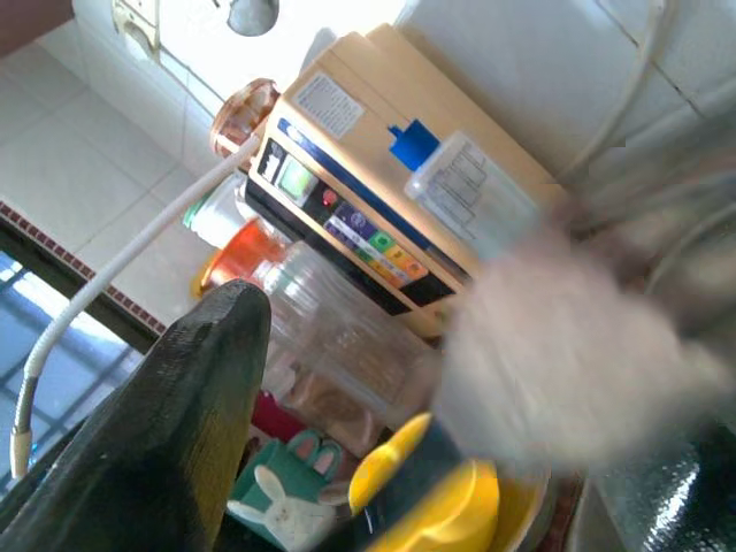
1. Depth reading at the point at (723, 28)? No need to be exact. Tell me briefly.
The point at (723, 28) is at a depth of 324 millimeters.
2. What distance separates the point at (290, 151) from the camera? No need to be exact. Tell me briefly.
The point at (290, 151) sits 390 millimeters from the camera.
3. Please report the distance between the lens and the point at (306, 130). No need to be exact. Use a full sentence.
In this image, the depth of the point at (306, 130) is roughly 357 millimeters.
4. Can you estimate how far the point at (510, 39) is from the point at (268, 86)? No need to be exact. Use a full sentence.
Going straight from the point at (268, 86) to the point at (510, 39) covers 266 millimeters.
5. Tell me which of the point at (558, 521) and the point at (465, 170) is more distant from the lens. Use a full sentence.
Of the point at (558, 521) and the point at (465, 170), the one with the larger depth is the point at (465, 170).
6. Camera distance of the point at (510, 39)? No need to be exact. Use a full sentence.
The range from the camera to the point at (510, 39) is 409 millimeters.
